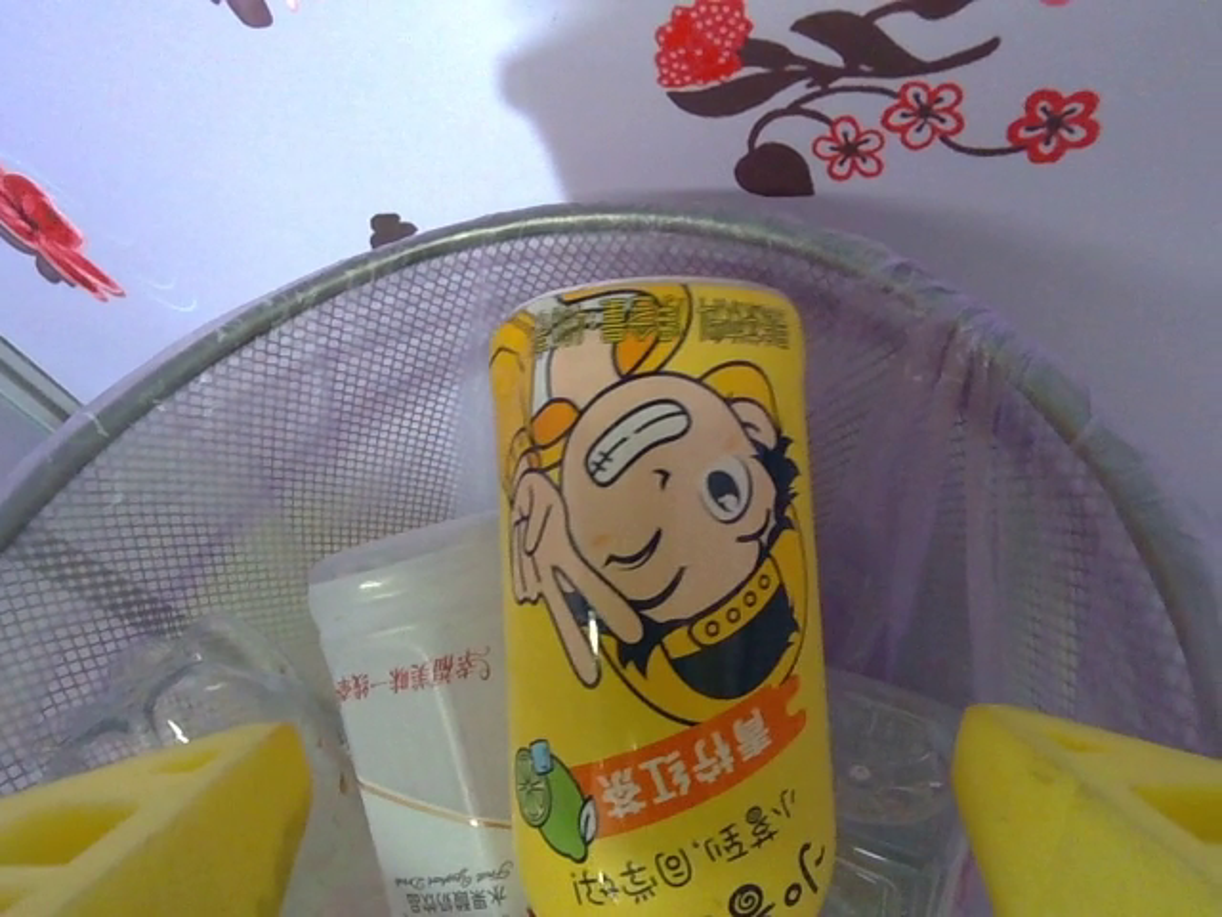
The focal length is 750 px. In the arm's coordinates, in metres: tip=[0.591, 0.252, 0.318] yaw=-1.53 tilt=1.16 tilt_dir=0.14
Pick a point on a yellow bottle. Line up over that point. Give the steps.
Yellow bottle: at (673, 765)
Spot straight below the gripper: (670, 808)
Error right in the picture ≈ 0.001 m
Error up in the picture ≈ 0.005 m
Picture right, in the arm's axes = (cos(yaw), sin(yaw)) = (cos(-1.53), sin(-1.53)) = (0.041, -0.999)
Picture up, in the arm's axes = (-sin(yaw), cos(yaw)) = (0.999, 0.041)
Move = error right * picture right + error up * picture up = 0.001 * (0.041, -0.999) + 0.005 * (0.999, 0.041) = (0.005, -0.001) m
New position = tip + move = (0.591, 0.252) + (0.005, -0.001) = (0.596, 0.251) m
Length of the move = sqrt(0.005^2 + (-0.001)^2) = 0.005 m
Lined up already (within 0.02 m)? 0.005 < 0.02, so yes
